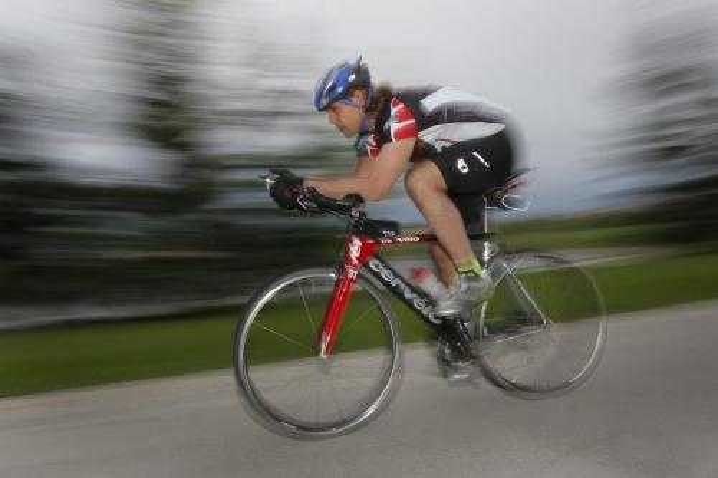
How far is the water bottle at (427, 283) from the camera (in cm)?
405.1
